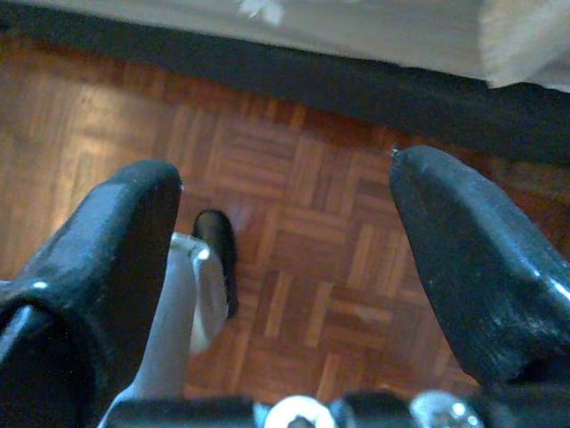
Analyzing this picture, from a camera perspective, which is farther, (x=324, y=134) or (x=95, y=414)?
(x=324, y=134)

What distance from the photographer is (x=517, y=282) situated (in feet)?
0.18

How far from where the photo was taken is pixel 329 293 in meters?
0.68

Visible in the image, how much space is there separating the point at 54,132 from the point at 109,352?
73.6 cm

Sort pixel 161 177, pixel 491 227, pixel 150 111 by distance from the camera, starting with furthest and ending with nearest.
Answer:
pixel 150 111, pixel 161 177, pixel 491 227

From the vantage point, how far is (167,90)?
64.6 centimetres

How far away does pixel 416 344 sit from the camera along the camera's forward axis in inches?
26.93

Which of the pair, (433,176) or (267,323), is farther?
(267,323)

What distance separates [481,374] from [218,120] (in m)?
0.64

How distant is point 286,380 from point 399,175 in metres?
0.69

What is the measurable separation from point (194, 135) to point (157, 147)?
73 millimetres

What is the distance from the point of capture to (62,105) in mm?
653

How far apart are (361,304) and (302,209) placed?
211 millimetres

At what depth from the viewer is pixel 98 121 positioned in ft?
2.14

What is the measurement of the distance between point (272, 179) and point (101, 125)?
328 mm

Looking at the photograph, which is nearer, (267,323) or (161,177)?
(161,177)

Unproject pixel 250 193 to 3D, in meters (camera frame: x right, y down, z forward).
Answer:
(-0.063, -0.033, 0.665)

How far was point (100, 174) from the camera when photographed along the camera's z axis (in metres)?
0.67

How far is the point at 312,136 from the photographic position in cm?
65.4

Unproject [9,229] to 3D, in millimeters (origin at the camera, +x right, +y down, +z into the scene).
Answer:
(-522, 35, 678)

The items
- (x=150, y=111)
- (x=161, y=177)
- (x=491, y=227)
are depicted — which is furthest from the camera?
(x=150, y=111)

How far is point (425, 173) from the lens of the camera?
0.08 m

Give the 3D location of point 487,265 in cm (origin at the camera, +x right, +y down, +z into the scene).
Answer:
(3.5, 0.9, 6.1)
